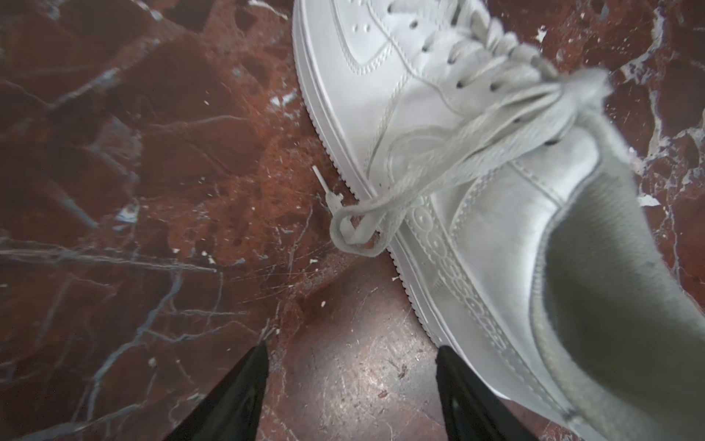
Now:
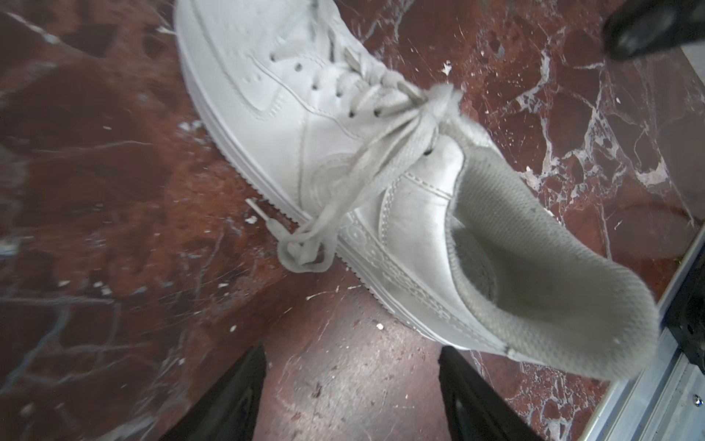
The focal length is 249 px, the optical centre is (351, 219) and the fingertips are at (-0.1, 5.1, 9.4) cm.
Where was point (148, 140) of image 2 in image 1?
[243, 115]
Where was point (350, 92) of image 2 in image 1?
[465, 60]
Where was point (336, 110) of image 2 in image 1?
[443, 77]
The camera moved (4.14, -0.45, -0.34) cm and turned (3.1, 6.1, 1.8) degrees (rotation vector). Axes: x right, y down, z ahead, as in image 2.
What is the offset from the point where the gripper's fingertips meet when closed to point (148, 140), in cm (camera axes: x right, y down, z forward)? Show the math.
In image 1: (243, 115)
Lens distortion: small
Without the rotation = (243, 115) rotated by (-3.1, -6.1, -1.8) degrees = (209, 129)
Disparity in x = 209 − 148 = 61 px
Pixels from centre = 209 − 351 = -142 px
Depth = (focal length × move right − pixels from centre × move ahead) ÷ disparity = (249 × 4.14 − (-142) × (-0.34)) ÷ 61 = (1030.86 − 48.28) ÷ 61 = 982.58 ÷ 61 = 16.1 cm
Right of the camera ≈ -13.2 cm
Down from the camera ≈ -4.8 cm
From the fingertips = (right, down, depth) − fingertips = (-13.2, -4.8, 16.1) − (-0.1, 5.1, 9.4) = (-13.1, -9.9, 6.7) cm
If I closed now, would that point be between the fingertips? no
